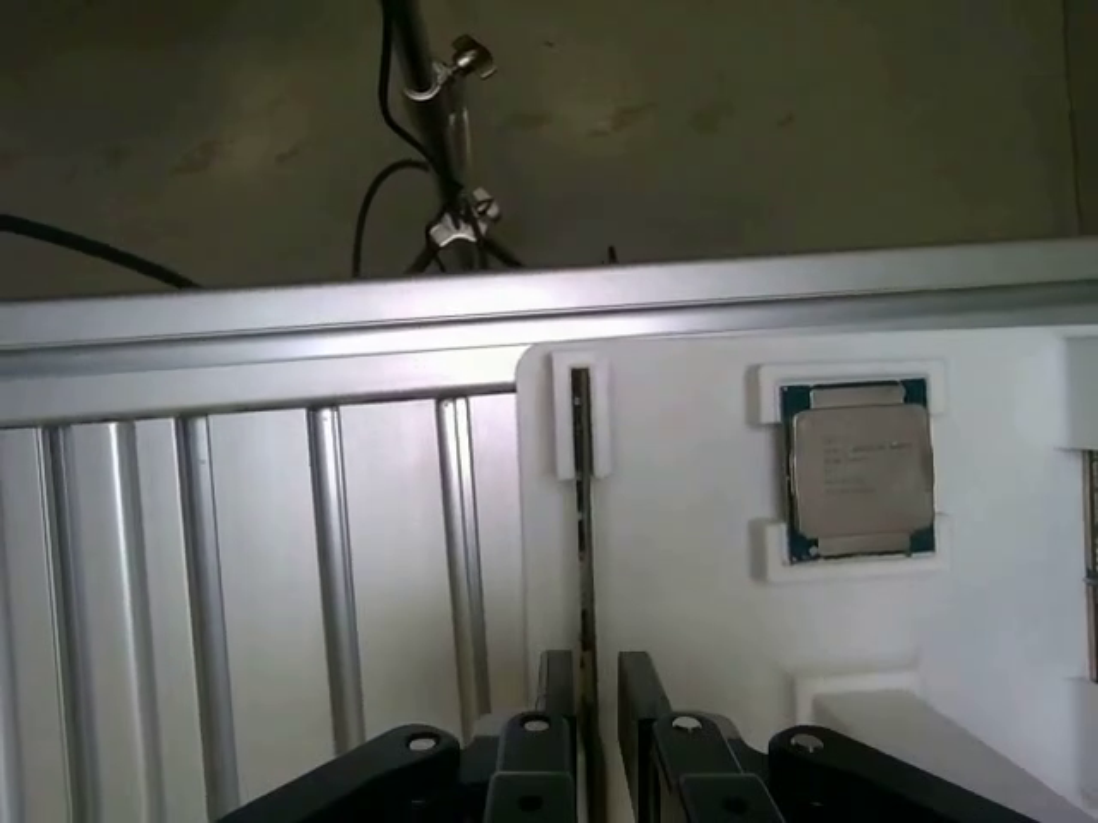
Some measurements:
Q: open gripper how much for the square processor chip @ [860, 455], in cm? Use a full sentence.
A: Width-wise, the square processor chip @ [860, 455] comes in at 4.3 cm.
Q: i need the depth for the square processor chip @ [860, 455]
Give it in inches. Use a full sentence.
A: The square processor chip @ [860, 455] sits 7.7 in from the camera.
